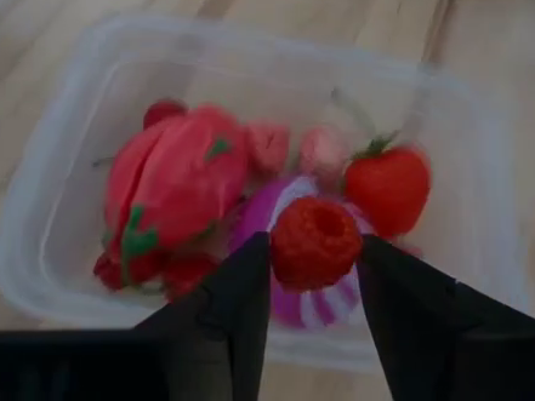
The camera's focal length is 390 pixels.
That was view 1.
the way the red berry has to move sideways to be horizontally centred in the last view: right.
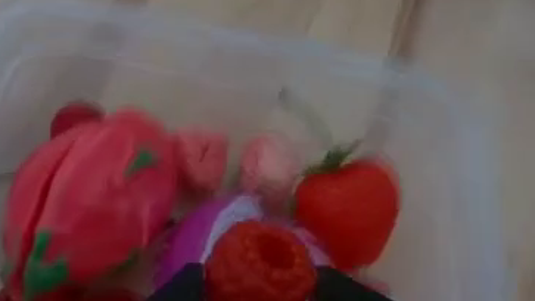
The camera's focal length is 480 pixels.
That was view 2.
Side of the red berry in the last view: left.
